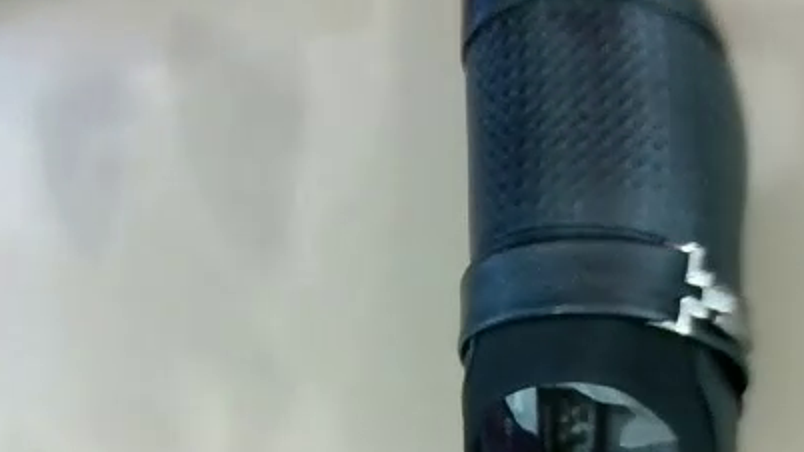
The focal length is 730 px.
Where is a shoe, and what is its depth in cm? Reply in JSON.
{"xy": [603, 207], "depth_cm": 18.8}
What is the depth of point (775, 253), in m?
0.24
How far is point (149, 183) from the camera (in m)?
0.34
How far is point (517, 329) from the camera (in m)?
0.19
